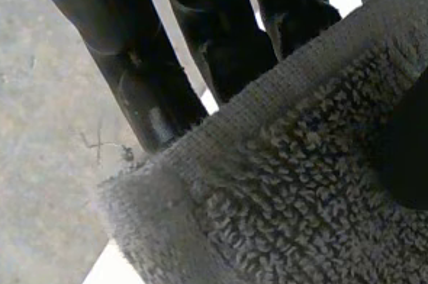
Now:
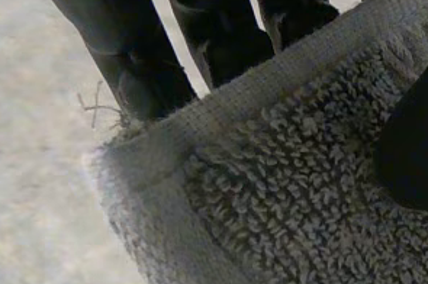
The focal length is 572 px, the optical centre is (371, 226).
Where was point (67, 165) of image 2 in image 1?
out of view
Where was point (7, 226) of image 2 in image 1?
out of view
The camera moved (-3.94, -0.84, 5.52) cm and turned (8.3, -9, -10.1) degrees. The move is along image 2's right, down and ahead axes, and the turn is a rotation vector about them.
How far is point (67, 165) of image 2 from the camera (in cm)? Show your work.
In image 1: out of view, so can't triangulate
Depth by eye ≈ 51.8 cm
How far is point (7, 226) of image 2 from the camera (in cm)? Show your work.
In image 1: out of view, so can't triangulate
Depth by eye ≈ 51.1 cm
